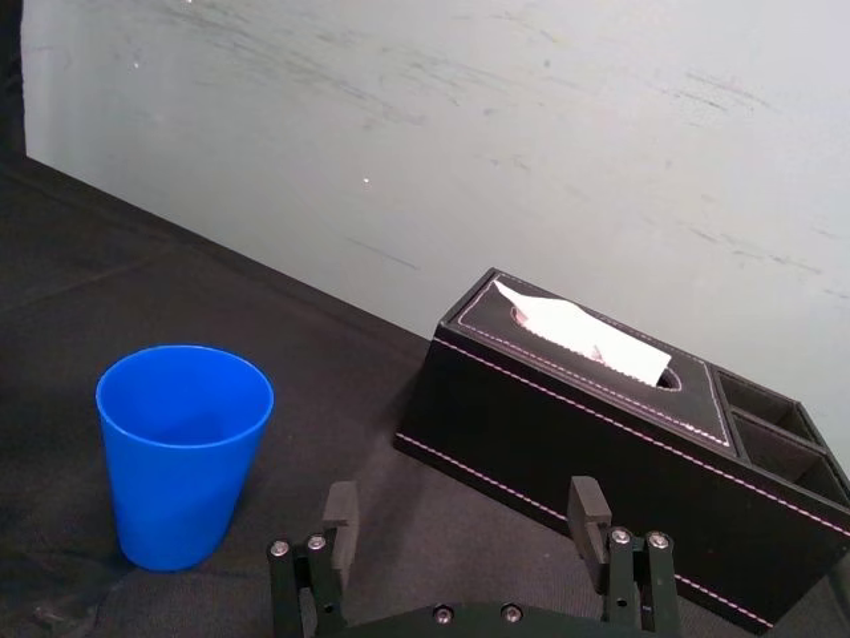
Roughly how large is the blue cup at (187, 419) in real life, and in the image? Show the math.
True size ≈ 9.4 cm
Edges: (176, 346), (210, 554)
Size in the image = sqrt((210 - 176)^2 + (554 - 346)^2) = 211 px
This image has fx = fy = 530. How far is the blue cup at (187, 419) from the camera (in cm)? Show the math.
Depth = focal length * true size / size in the image = 530 * 9.4 / 211 = 23.6 cm
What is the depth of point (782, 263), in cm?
57.5
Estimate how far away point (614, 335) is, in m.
0.34
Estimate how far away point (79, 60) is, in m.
0.79
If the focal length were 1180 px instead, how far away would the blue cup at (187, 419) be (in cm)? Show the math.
Depth = focal length * true size / size in the image = 1180 * 9.4 / 211 = 52.6 cm
